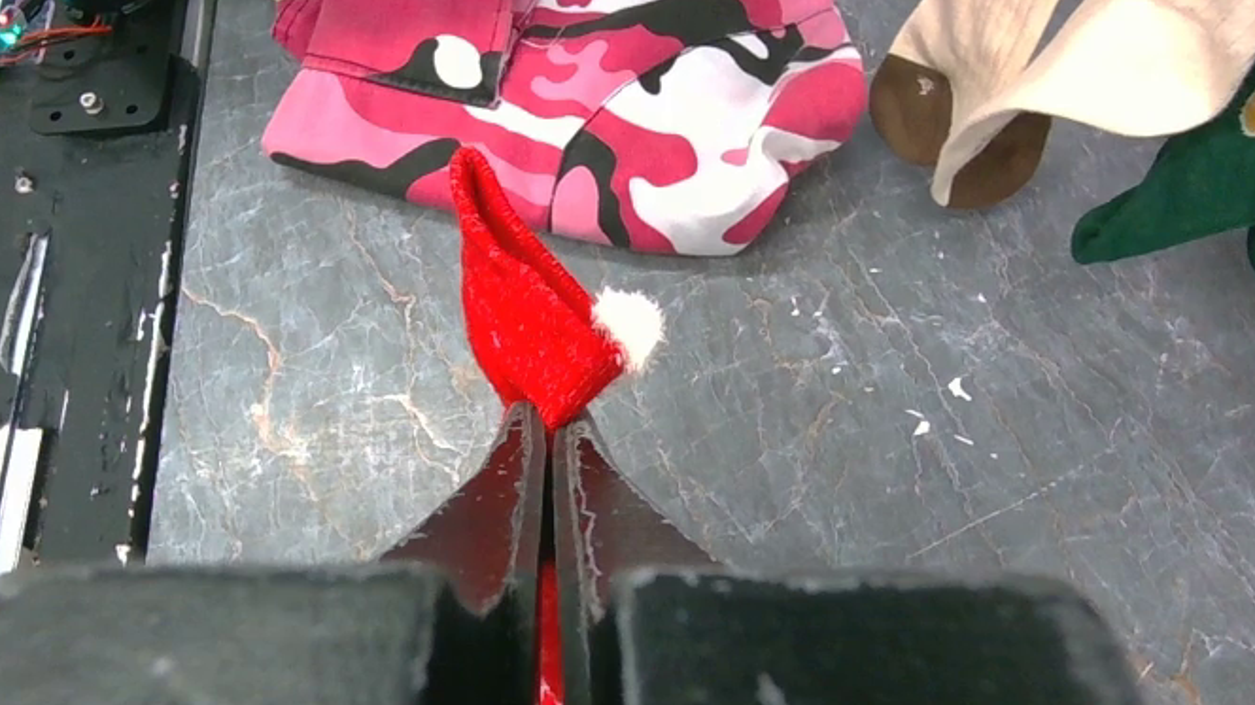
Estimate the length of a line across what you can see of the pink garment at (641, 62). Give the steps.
Physical span ≈ 25.8 cm
Edge pixels: (301, 62), (860, 62)
Span in the image = 860 − 301 = 559 px
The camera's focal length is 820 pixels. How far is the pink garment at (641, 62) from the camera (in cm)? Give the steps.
Distance from the camera = focal length × physical span ÷ span in the image = 820 × 25.8 ÷ 559 = 37.8 cm
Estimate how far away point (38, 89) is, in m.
0.426
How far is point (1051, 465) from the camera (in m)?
0.338
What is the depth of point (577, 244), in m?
0.387
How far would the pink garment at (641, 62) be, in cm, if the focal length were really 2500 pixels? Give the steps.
Distance from the camera = focal length × physical span ÷ span in the image = 2500 × 25.8 ÷ 559 = 115.4 cm
